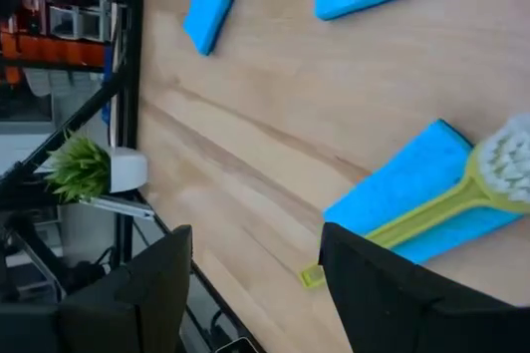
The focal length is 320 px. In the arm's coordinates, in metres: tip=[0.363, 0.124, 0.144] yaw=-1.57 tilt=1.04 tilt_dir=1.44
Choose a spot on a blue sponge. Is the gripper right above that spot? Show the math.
Blue sponge: at (423, 171)
Going straight down, the gripper lands at: (446, 187)
Gap right in the picture ~ -0.013 m
Gap up in the picture ~ 0.007 m
Picture right, in the arm's axes = (cos(yaw), sin(yaw)) = (cos(-1.57), sin(-1.57)) = (0.001, -1.000)
Picture up, in the arm's axes = (-sin(yaw), cos(yaw)) = (1.000, 0.001)
Move = gap right * picture right + gap up * picture up = -0.013 * (0.001, -1.000) + 0.007 * (1.000, 0.001) = (0.007, 0.013) m
Goal = tip + move = (0.363, 0.124) + (0.007, 0.013) = (0.370, 0.137) m
Distance to move = sqrt(0.007**2 + 0.013**2) = 0.015 m
Lined up (within 0.02 m)? 0.015 < 0.02, so yes
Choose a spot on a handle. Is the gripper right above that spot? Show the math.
Handle: at (465, 197)
Going straight down, the gripper lands at: (446, 187)
Gap right in the picture ~ 0.013 m
Gap up in the picture ~ -0.001 m
Picture right, in the arm's axes = (cos(yaw), sin(yaw)) = (cos(-1.57), sin(-1.57)) = (0.001, -1.000)
Picture up, in the arm's axes = (-sin(yaw), cos(yaw)) = (1.000, 0.001)
Move = gap right * picture right + gap up * picture up = 0.013 * (0.001, -1.000) + (-0.001) * (1.000, 0.001) = (-0.001, -0.013) m
Goal = tip + move = (0.363, 0.124) + (-0.001, -0.013) = (0.362, 0.111) m
Distance to move = sqrt((-0.001)**2 + (-0.013)**2) = 0.013 m
Lined up (within 0.02 m)? 0.013 < 0.02, so yes
